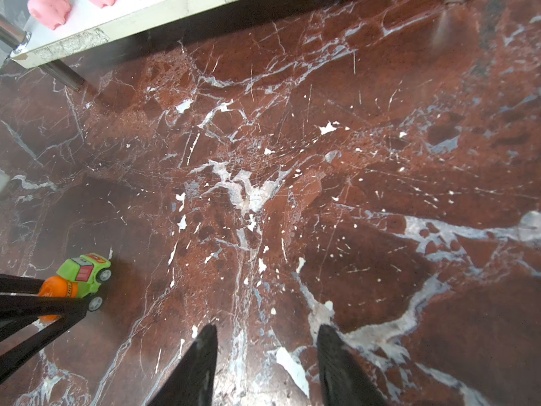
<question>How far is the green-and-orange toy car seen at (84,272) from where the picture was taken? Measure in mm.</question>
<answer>192 mm</answer>
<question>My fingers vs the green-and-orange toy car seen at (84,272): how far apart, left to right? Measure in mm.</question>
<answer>148 mm left</answer>
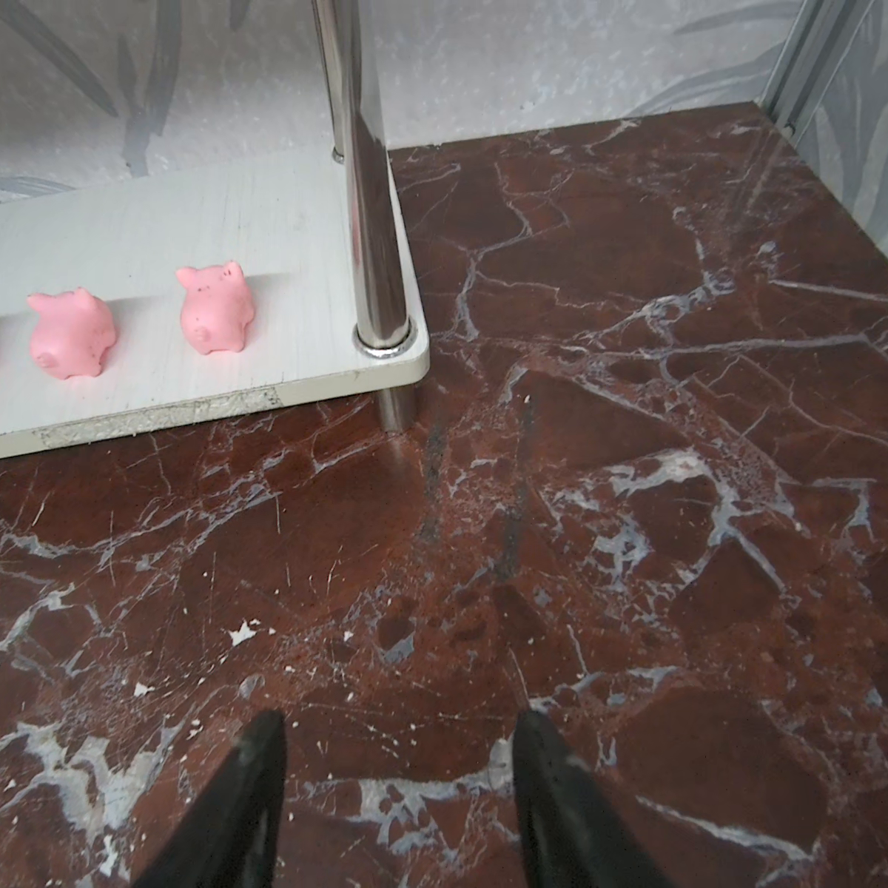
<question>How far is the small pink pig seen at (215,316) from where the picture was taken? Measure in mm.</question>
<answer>230 mm</answer>
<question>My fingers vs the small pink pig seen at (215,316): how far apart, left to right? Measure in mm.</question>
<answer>78 mm left</answer>
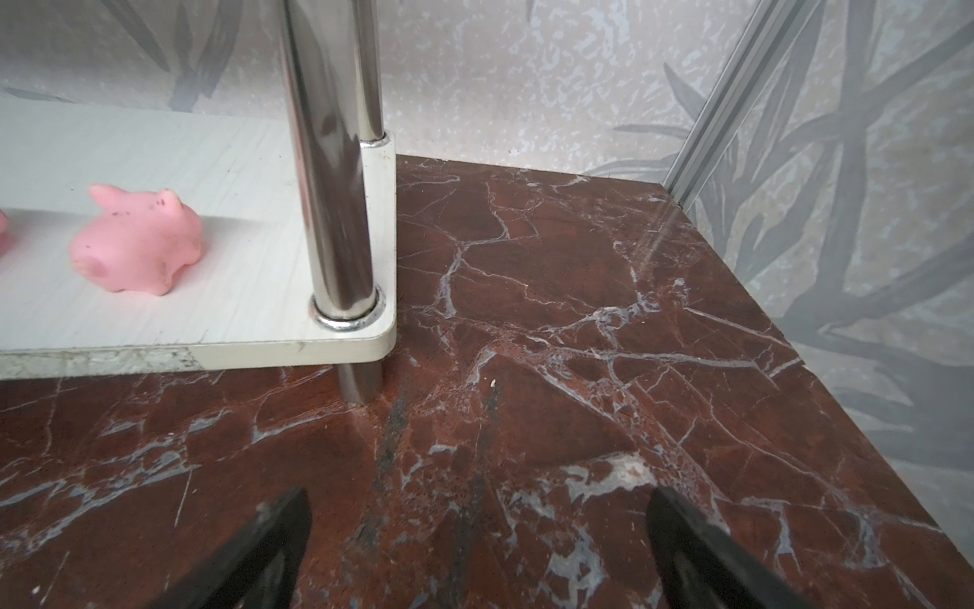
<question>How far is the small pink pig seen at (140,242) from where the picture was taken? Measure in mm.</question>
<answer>128 mm</answer>
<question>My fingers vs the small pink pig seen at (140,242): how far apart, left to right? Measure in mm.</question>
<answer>122 mm left</answer>
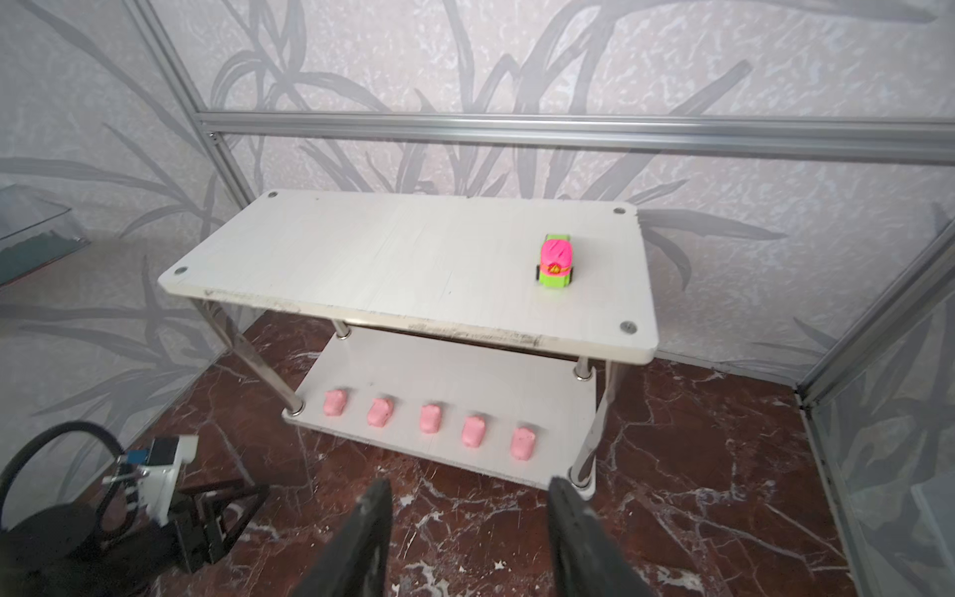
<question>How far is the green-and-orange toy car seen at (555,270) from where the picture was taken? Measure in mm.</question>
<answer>277 mm</answer>
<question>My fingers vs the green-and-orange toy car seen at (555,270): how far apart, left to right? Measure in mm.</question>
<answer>78 mm right</answer>
